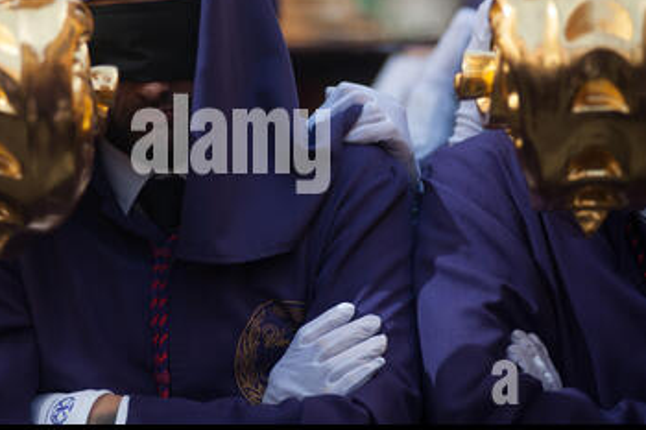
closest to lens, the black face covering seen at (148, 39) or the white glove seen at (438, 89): black face covering
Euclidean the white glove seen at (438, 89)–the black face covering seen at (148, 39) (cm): 66
